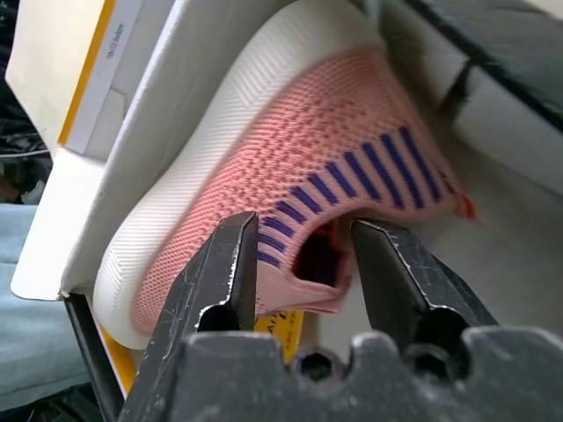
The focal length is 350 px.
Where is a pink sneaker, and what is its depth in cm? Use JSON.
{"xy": [310, 136], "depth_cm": 9.6}
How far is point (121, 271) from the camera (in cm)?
12.6
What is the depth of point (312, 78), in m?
0.093
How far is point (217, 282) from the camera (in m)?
0.066
